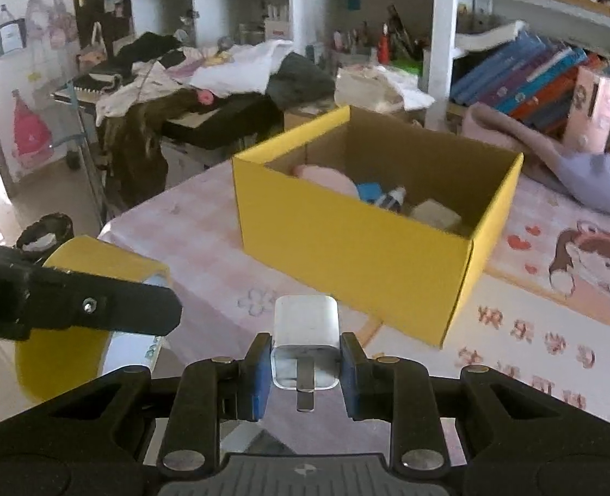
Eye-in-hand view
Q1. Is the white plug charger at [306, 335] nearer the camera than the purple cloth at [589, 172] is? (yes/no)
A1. Yes

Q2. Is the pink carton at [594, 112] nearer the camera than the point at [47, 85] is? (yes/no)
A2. Yes

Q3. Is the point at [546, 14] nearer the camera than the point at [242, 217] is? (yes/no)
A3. No

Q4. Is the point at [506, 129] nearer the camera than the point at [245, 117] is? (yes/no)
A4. Yes

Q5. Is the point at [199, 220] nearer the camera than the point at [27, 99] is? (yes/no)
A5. Yes

